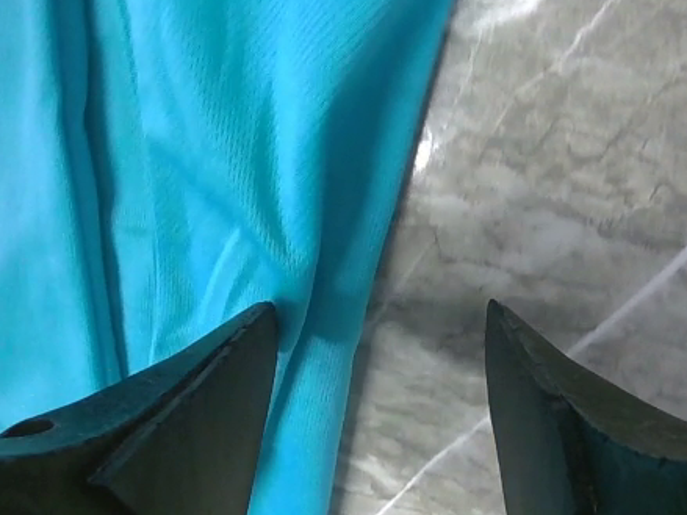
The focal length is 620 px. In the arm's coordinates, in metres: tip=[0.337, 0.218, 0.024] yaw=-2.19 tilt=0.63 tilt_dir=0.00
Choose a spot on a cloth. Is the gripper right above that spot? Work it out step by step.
Cloth: at (160, 72)
Where the gripper would land: (398, 298)
Offset right in the image ≈ -0.058 m
Offset up in the image ≈ 0.056 m
Image right, in the arm's axes = (cos(yaw), sin(yaw)) = (cos(-2.19), sin(-2.19)) = (-0.580, -0.814)
Image up, in the arm's axes = (-sin(yaw), cos(yaw)) = (0.814, -0.580)
Move = offset right * image right + offset up * image up = -0.058 * (-0.580, -0.814) + 0.056 * (0.814, -0.580) = (0.079, 0.015) m
New position = tip + move = (0.337, 0.218) + (0.079, 0.015) = (0.416, 0.233) m
Distance to move = sqrt(0.079^2 + 0.015^2) = 0.080 m
Lined up (within 0.02 m)? 0.080 >= 0.02, so no
